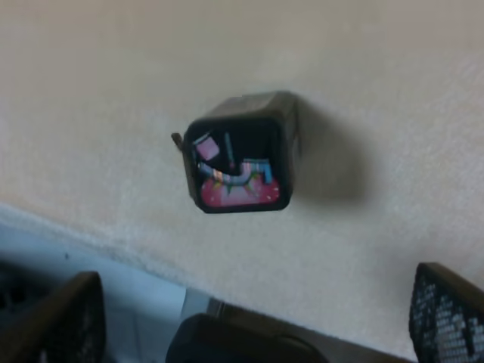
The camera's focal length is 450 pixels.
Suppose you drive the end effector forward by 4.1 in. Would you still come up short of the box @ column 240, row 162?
no
